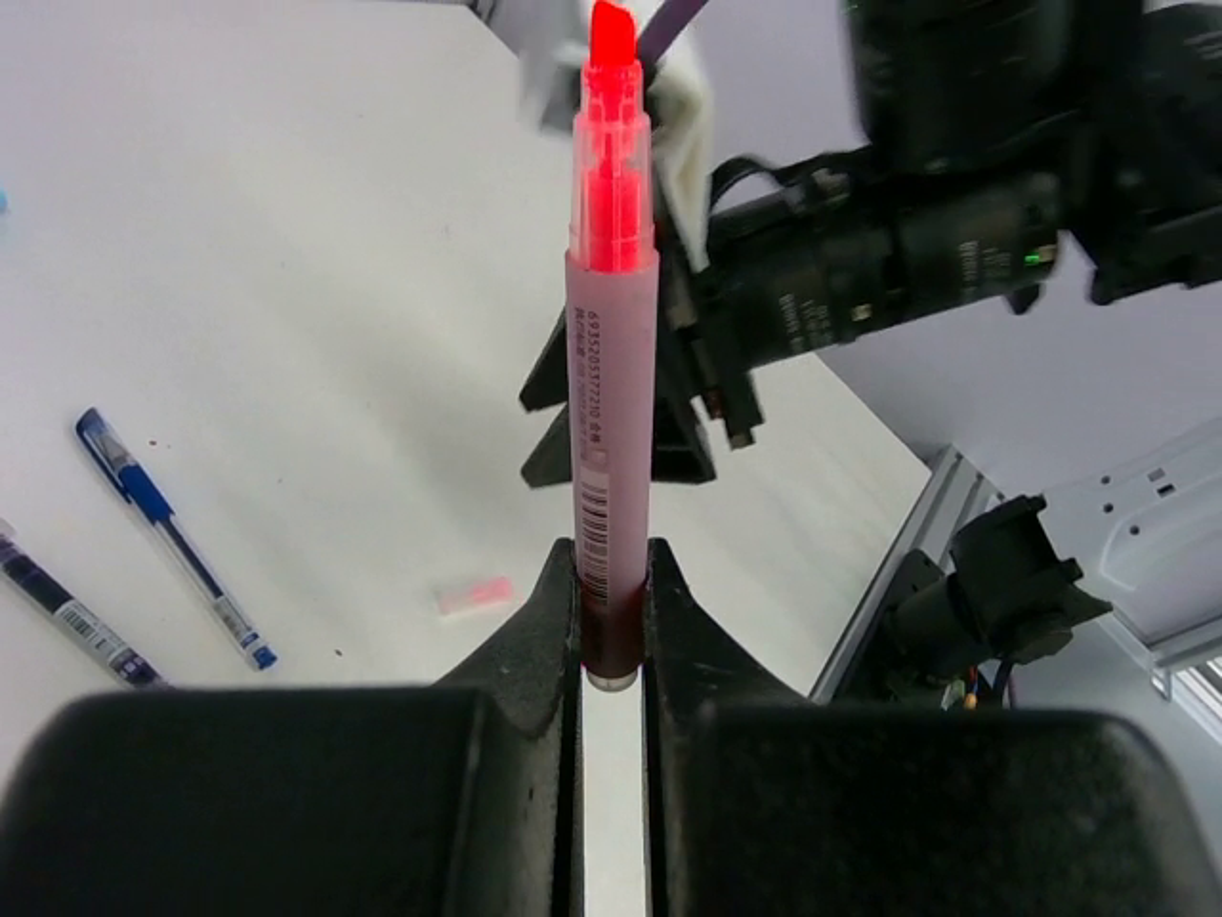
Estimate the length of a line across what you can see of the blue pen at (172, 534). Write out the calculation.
Real span ~ 14.7 cm
Edge pixels: (82, 417), (272, 664)
Apparent span = sqrt((272 - 82)**2 + (664 - 417)**2) = 312 px
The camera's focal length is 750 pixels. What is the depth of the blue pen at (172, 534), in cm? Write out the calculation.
Distance = focal length * real span / apparent span = 750 * 14.7 / 312 = 35.3 cm
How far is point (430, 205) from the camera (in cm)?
57.5
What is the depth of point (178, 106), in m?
0.497
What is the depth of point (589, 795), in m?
0.372
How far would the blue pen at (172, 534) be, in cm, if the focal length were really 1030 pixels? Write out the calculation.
Distance = focal length * real span / apparent span = 1030 * 14.7 / 312 = 48.5 cm
